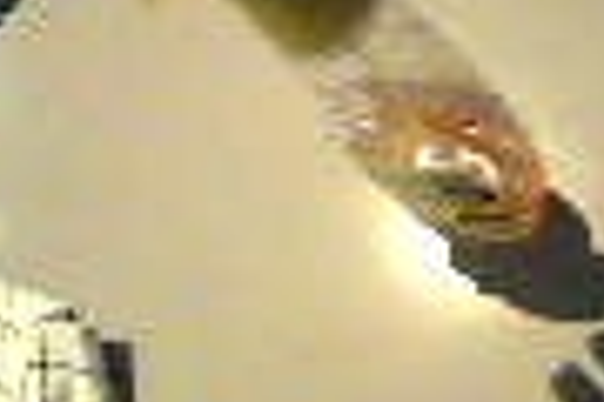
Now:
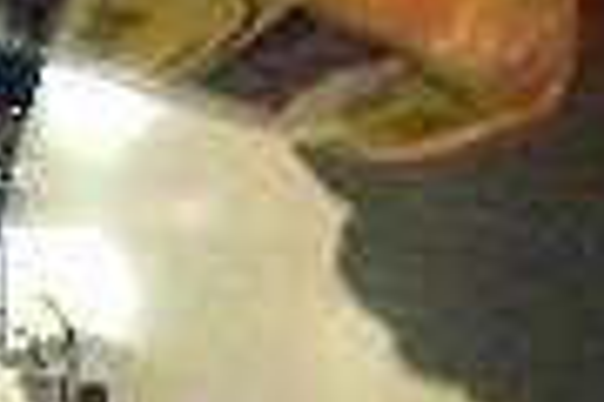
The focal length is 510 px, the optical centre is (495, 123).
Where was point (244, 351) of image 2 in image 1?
[303, 301]
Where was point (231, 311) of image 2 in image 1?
[294, 285]
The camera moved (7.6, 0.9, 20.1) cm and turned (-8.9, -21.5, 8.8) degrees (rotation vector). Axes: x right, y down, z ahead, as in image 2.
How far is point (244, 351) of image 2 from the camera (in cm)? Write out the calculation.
Same point in image 1: (303, 301)
Lens distortion: too large to triangulate
Depth ≈ 11.4 cm
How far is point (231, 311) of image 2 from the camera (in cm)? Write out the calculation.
Same point in image 1: (294, 285)
Lens distortion: too large to triangulate
Depth ≈ 12.1 cm
